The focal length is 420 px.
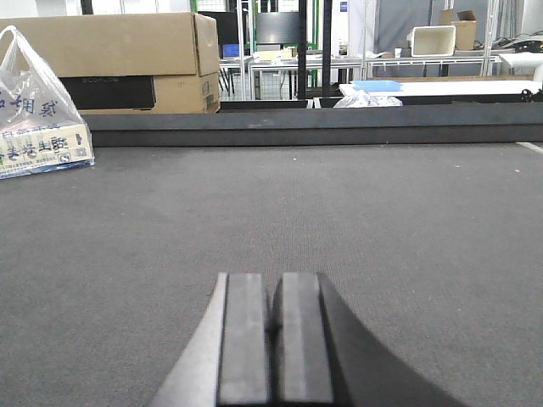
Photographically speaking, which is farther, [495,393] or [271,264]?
[271,264]

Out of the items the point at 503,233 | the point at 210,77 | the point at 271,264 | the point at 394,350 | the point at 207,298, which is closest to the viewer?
the point at 394,350

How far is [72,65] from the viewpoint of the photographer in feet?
3.117

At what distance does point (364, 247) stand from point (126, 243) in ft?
0.945

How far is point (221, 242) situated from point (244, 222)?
0.061 metres

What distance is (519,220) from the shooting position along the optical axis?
1.776 ft

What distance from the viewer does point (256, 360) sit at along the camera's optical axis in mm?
85

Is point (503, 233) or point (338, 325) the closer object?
point (338, 325)

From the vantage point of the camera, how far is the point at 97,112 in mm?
993

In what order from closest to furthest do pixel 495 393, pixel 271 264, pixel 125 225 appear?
pixel 495 393, pixel 271 264, pixel 125 225

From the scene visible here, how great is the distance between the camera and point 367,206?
1.963 feet

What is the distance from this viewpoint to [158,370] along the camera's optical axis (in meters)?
0.315

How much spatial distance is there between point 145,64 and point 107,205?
433 mm

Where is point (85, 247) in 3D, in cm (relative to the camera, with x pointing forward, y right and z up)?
(51.5, -22.3, -6.9)

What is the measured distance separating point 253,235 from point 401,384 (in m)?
0.454

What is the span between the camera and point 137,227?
1.846 feet

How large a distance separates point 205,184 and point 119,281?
1.001ft

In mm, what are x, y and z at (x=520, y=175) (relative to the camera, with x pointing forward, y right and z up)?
(704, 421, 27)

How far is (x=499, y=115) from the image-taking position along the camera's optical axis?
885 mm

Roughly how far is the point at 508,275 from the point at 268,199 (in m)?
0.332

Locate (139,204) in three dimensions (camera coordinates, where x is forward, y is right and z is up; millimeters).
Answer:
(642, -197, -21)

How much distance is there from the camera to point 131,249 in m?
0.505

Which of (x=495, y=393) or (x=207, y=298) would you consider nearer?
(x=495, y=393)
